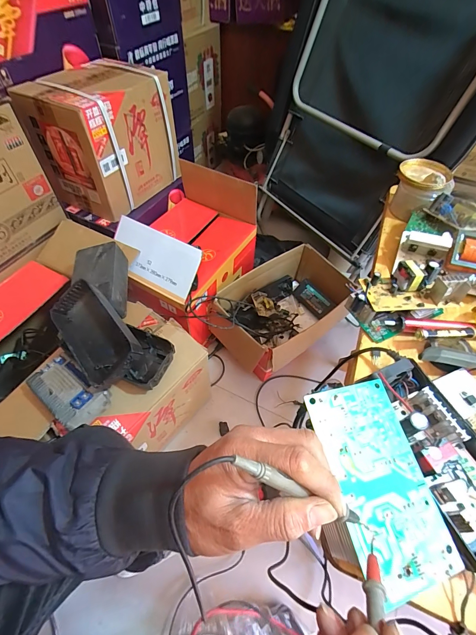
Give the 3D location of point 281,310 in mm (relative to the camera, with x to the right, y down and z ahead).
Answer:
(151, -25, 1062)

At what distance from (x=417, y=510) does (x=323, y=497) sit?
0.122 meters

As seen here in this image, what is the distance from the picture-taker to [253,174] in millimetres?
1242

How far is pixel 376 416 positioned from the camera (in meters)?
0.289

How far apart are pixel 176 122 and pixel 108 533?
51.00 inches

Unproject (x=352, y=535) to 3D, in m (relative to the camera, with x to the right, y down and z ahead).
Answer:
(0.090, 0.171, 0.240)

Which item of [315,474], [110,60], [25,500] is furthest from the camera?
[110,60]

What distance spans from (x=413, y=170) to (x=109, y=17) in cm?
78.1

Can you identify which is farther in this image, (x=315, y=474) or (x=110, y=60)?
(x=110, y=60)

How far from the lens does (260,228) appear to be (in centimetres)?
135.2

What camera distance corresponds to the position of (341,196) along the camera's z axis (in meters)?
0.947

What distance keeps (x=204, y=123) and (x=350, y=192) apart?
83.6 cm

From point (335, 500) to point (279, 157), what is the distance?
1.116 metres

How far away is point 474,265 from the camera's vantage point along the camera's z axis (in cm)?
41.8

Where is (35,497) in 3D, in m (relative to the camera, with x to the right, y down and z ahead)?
(-0.160, 0.142, 0.241)

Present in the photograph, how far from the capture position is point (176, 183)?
0.995m

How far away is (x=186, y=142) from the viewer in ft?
4.049

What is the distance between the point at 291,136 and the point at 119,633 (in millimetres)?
1376

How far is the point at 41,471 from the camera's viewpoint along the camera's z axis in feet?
0.815

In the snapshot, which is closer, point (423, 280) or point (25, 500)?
point (25, 500)

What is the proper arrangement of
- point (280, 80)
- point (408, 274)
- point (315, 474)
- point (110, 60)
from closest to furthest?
1. point (315, 474)
2. point (408, 274)
3. point (110, 60)
4. point (280, 80)

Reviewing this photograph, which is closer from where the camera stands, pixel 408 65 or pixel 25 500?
pixel 25 500

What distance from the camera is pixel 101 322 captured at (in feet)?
2.176
